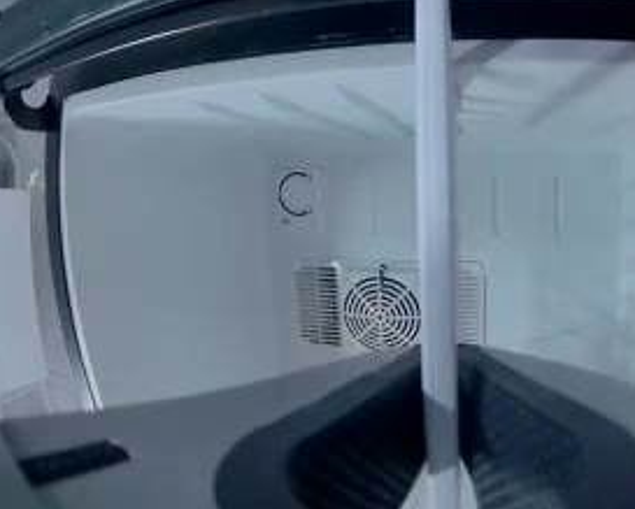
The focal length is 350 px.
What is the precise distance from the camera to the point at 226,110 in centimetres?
18.9

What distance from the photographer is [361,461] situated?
0.083 m

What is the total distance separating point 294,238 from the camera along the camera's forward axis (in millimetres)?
392

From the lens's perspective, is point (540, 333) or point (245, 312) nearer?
point (540, 333)

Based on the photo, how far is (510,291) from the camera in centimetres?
30.7

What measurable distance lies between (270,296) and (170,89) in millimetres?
277

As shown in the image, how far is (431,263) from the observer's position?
0.087 metres

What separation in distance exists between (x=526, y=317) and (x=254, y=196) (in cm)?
30.3

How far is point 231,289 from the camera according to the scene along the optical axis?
35.9 centimetres

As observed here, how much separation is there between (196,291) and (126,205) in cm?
9.7

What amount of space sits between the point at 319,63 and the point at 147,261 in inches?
8.36

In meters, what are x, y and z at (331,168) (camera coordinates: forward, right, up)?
(0.357, 0.012, 0.087)

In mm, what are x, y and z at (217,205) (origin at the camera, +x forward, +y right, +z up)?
(334, -92, 42)

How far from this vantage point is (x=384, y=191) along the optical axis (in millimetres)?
338

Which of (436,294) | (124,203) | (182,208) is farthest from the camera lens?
(182,208)

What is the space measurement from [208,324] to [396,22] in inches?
11.70

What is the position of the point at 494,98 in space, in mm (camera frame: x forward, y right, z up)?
(138, 80, 73)

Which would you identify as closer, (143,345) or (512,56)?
(512,56)

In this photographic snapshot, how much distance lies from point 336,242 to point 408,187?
96 millimetres

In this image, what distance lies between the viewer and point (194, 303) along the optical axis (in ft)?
1.055

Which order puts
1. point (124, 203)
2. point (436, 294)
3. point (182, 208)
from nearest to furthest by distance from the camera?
point (436, 294), point (124, 203), point (182, 208)

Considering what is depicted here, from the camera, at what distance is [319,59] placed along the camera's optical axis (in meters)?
0.128

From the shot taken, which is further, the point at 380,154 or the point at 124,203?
the point at 380,154
